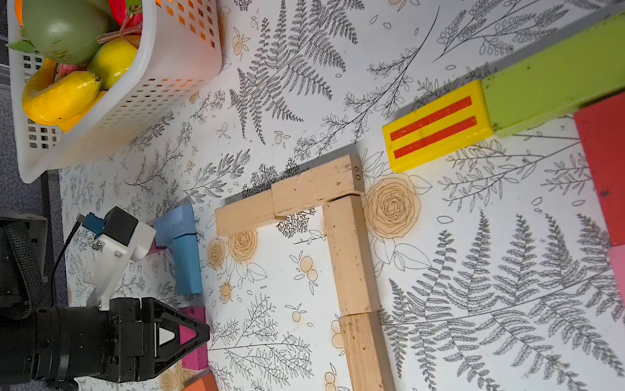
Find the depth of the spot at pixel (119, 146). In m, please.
0.478 meters

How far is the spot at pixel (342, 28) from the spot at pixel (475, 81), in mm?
114 millimeters

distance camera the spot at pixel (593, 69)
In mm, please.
211 millimeters

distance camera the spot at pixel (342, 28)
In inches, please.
12.3 inches

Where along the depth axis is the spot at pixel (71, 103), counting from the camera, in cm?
38.4 centimeters

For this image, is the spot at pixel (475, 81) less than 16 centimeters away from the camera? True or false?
false

